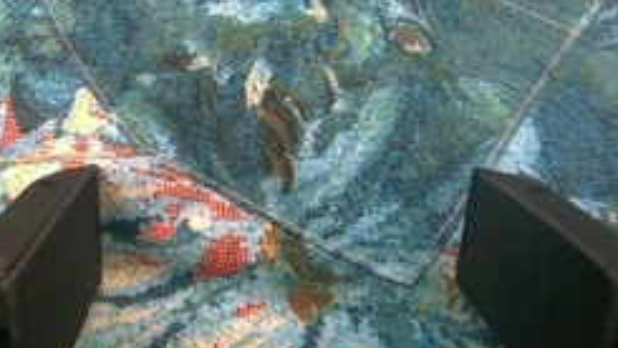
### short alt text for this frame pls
Gripper jaws over colorful woven fabric

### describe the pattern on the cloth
It has a painterly pattern of blue and green strokes, with red and cream patches toward the lower left.

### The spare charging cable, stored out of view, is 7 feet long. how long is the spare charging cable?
The spare charging cable is 7 feet long.

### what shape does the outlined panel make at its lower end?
It narrows to a blunt V-shaped point.

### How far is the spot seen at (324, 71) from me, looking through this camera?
Approx. 12.2 cm.

